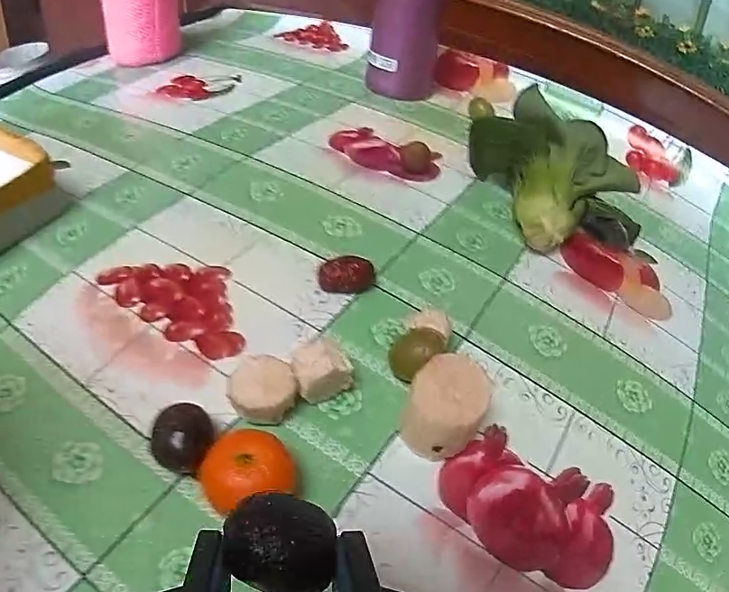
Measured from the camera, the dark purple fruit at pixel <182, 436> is 19.5 cm away.
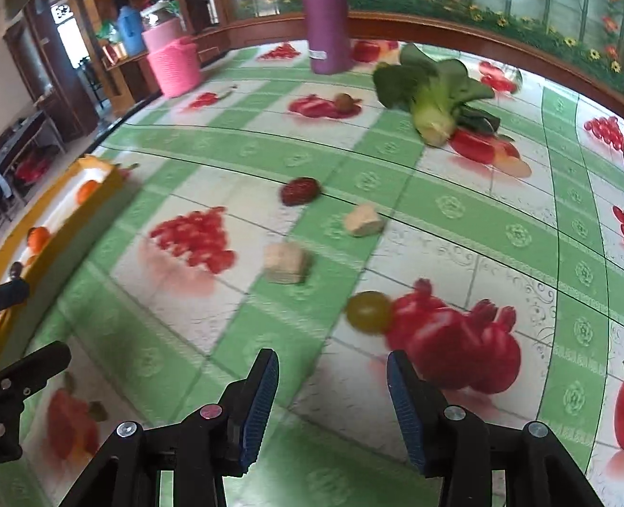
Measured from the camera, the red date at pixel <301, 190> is 20.6 cm away.
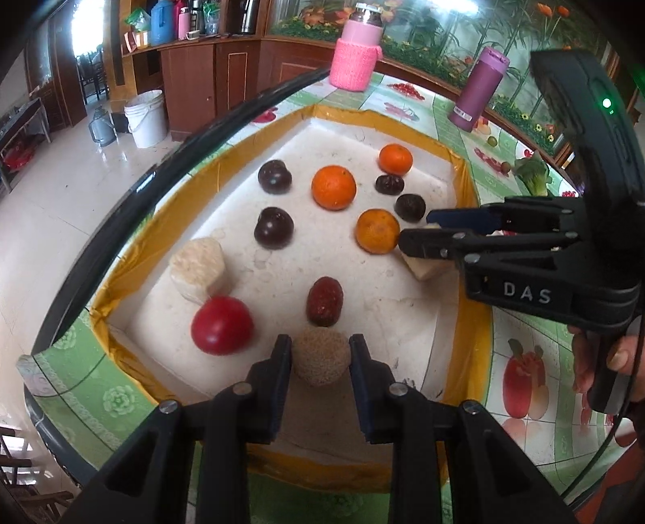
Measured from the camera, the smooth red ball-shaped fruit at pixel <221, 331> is 10.3 cm away.
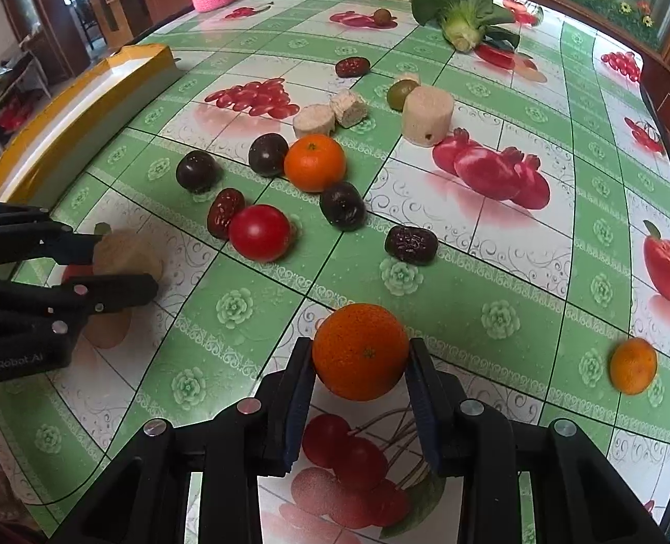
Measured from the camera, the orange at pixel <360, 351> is 9.5 cm away.
